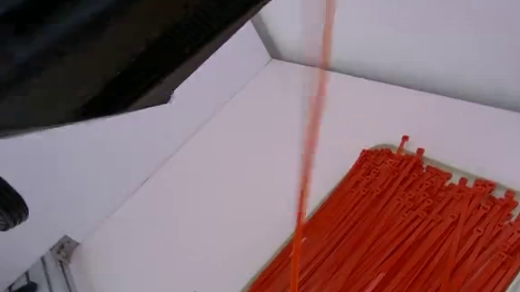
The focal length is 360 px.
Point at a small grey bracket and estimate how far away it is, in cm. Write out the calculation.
Location: (65, 246)
Endpoints: (57, 260), (70, 238)
Size in the image = √((70 − 57)² + (260 − 238)²) = 26 px
Actual size ≈ 4.9 cm
Depth = focal length × actual size ÷ size in the image = 360 × 4.9 ÷ 26 = 67.8 cm
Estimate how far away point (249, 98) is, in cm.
82.4
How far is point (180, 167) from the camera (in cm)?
77.2
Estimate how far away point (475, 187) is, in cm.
43.7
